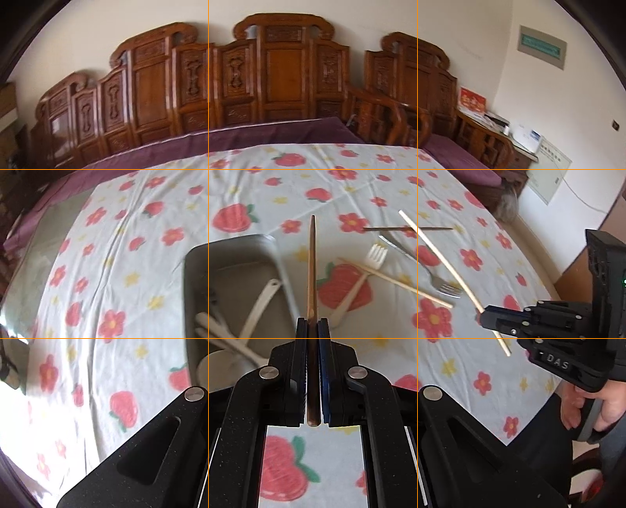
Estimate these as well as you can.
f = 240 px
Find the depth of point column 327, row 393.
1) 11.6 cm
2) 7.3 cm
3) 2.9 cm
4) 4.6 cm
2) 7.3 cm
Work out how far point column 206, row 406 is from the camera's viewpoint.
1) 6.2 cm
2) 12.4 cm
1) 6.2 cm
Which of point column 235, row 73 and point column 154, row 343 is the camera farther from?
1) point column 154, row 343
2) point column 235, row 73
2) point column 235, row 73
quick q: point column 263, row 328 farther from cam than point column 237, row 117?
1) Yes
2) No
2) No
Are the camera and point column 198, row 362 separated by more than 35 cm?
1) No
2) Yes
1) No
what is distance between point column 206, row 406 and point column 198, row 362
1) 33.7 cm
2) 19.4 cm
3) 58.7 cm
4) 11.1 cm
2) 19.4 cm
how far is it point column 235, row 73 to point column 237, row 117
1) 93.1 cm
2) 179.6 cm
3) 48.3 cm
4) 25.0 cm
4) 25.0 cm
